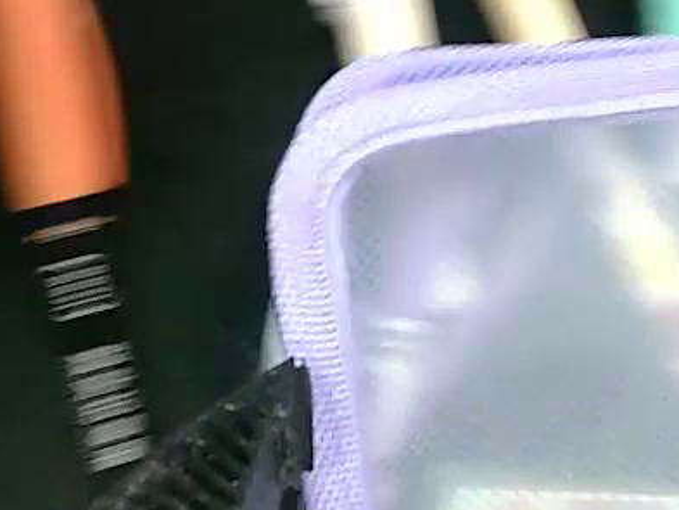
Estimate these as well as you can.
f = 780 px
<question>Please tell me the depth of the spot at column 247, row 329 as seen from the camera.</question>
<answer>16.6 centimeters.</answer>
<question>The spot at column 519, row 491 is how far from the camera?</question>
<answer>16.8 centimeters.</answer>
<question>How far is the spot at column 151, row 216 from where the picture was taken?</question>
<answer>16.2 centimeters.</answer>
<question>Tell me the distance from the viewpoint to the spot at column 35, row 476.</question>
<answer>16.2 centimeters.</answer>
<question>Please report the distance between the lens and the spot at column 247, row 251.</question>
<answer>16.5 centimeters.</answer>
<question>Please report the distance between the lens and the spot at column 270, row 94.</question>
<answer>16.3 centimeters.</answer>
